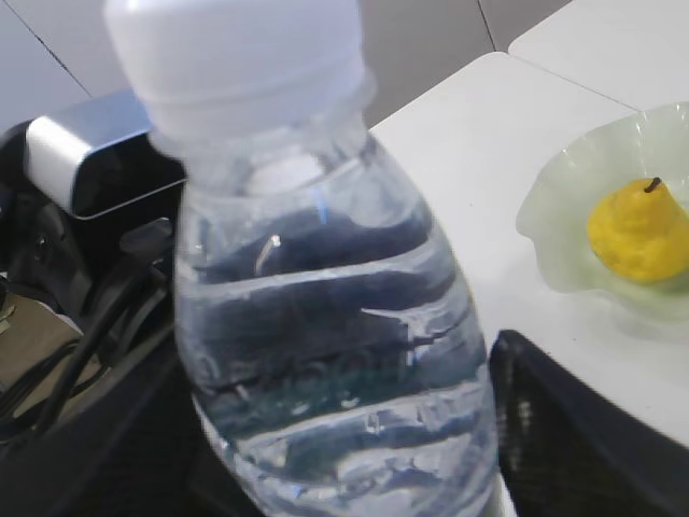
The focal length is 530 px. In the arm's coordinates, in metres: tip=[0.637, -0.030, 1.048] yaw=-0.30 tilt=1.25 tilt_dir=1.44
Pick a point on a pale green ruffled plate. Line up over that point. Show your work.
Pale green ruffled plate: pixel (560, 215)
Where the gripper would land: below the picture
Gap right in the picture ~ 0.085 m
Gap up in the picture ~ 0.262 m
Picture right, in the arm's axes = (cos(yaw), sin(yaw)) = (cos(-0.30), sin(-0.30)) = (0.955, -0.296)
Picture up, in the arm's axes = (-sin(yaw), cos(yaw)) = (0.296, 0.955)
Move = gap right * picture right + gap up * picture up = 0.085 * (0.955, -0.296) + 0.262 * (0.296, 0.955) = (0.159, 0.225) m
Target = tip + move = (0.637, -0.030) + (0.159, 0.225) = (0.796, 0.195) m
Length of the move = sqrt(0.159**2 + 0.225**2) = 0.276 m
Lined up before moving (within 0.02 m)? 0.276 >= 0.02, so no
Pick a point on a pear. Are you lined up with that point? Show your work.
Pear: pixel (637, 231)
Where the gripper would land: below the picture
Gap right in the picture ~ 0.124 m
Gap up in the picture ~ 0.194 m
Picture right, in the arm's axes = (cos(yaw), sin(yaw)) = (cos(-0.30), sin(-0.30)) = (0.955, -0.296)
Picture up, in the arm's axes = (-sin(yaw), cos(yaw)) = (0.296, 0.955)
Move = gap right * picture right + gap up * picture up = 0.124 * (0.955, -0.296) + 0.194 * (0.296, 0.955) = (0.176, 0.149) m
Target = tip + move = (0.637, -0.030) + (0.176, 0.149) = (0.813, 0.119) m
Length of the move = sqrt(0.176**2 + 0.149**2) = 0.231 m
Lined up (within 0.02 m)? 0.231 >= 0.02, so no
